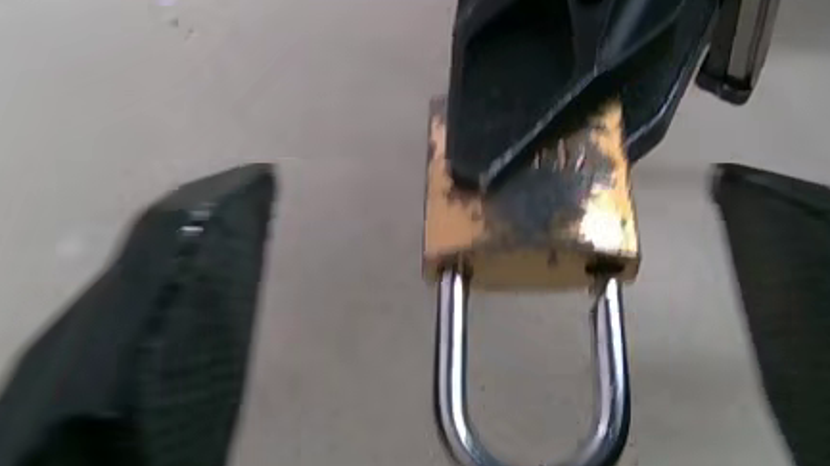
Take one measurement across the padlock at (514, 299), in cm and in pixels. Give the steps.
Actual size: about 2.1 cm
Opposite edges: (438, 298), (622, 302)
Size in pixels = sqrt((622 - 438)^2 + (302 - 298)^2) = 184 px
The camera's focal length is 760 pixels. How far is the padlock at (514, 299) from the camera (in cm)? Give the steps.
Distance = focal length * actual size / size in pixels = 760 * 2.1 / 184 = 8.7 cm
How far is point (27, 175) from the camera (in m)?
0.187
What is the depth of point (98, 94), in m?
0.206
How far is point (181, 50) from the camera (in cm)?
22.0
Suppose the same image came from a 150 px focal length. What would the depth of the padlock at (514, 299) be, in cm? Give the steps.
Distance = focal length * actual size / size in pixels = 150 * 2.1 / 184 = 1.7 cm
